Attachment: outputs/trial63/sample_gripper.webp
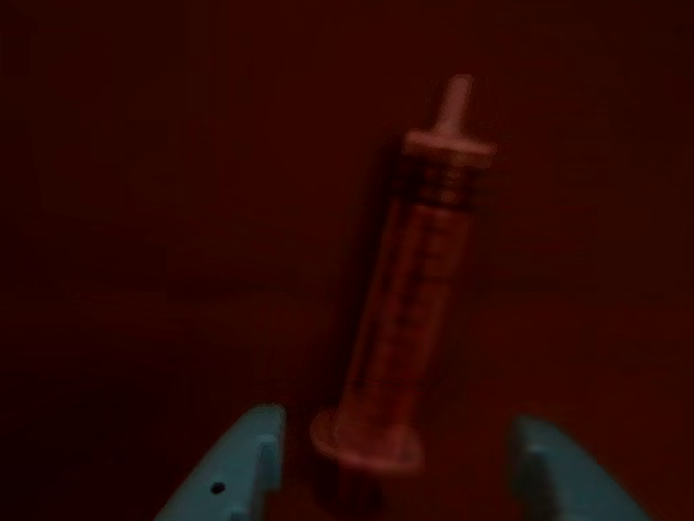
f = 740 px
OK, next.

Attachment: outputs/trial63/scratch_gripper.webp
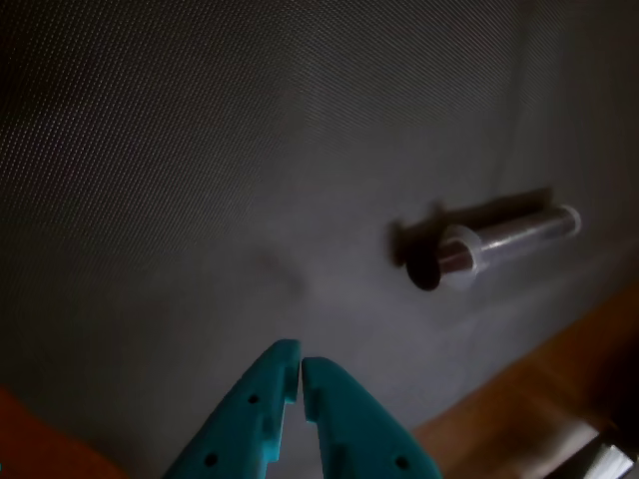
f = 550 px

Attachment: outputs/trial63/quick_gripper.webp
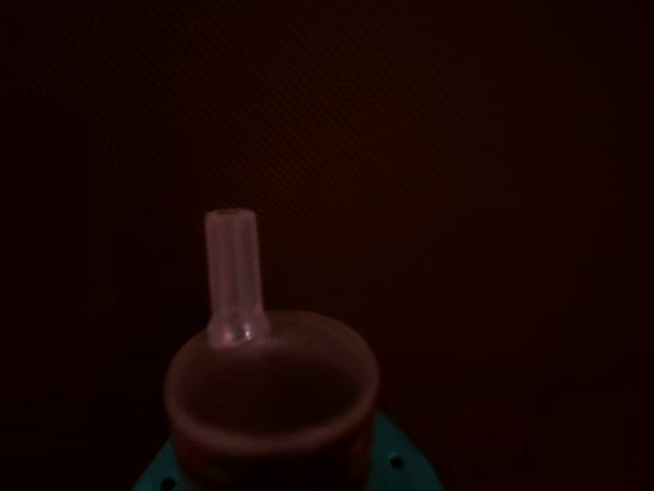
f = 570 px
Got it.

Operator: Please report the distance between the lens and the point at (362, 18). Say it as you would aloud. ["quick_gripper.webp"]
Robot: one hundred four millimetres
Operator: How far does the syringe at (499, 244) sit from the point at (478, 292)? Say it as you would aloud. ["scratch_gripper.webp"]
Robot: forty-two millimetres
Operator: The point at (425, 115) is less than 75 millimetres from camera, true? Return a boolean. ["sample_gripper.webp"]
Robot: false
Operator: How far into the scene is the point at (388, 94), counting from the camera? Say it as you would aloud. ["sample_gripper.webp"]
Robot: one hundred sixty-four millimetres
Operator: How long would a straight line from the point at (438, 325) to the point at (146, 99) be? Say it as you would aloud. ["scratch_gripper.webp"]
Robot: one hundred seventy-one millimetres
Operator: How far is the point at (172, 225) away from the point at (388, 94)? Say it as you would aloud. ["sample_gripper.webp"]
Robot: sixty-two millimetres
